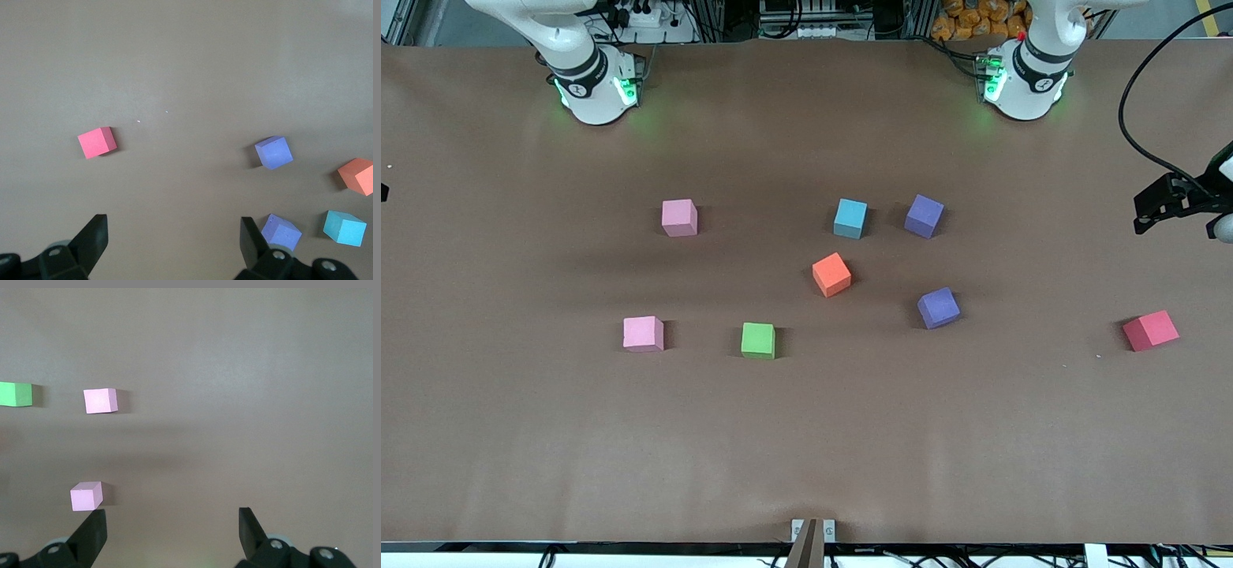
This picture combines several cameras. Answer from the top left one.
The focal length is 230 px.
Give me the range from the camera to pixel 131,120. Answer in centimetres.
58.3 centimetres

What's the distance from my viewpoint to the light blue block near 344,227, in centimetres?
54.5 centimetres

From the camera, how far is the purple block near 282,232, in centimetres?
54.8 centimetres

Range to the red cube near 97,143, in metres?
0.528 metres

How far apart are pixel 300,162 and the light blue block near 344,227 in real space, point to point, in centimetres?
18.4 centimetres

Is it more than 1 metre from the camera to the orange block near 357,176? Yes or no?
no

